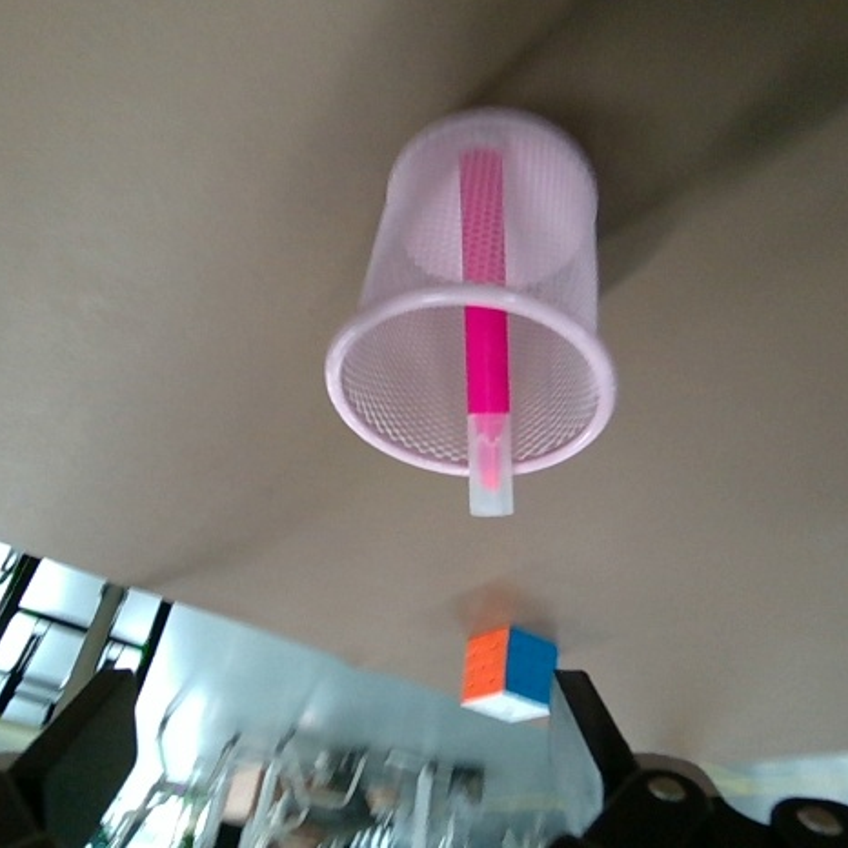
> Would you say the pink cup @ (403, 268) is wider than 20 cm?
No
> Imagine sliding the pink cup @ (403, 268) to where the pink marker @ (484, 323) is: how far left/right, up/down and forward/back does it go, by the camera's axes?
Right 2.7 cm, then down 1.2 cm, then forward 2.7 cm
